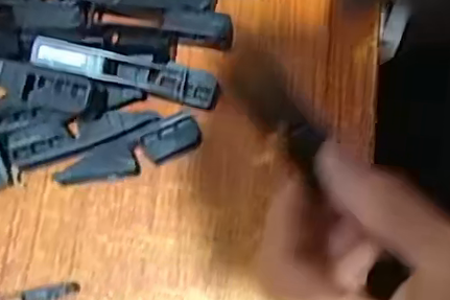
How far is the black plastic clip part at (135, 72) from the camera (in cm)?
27.1
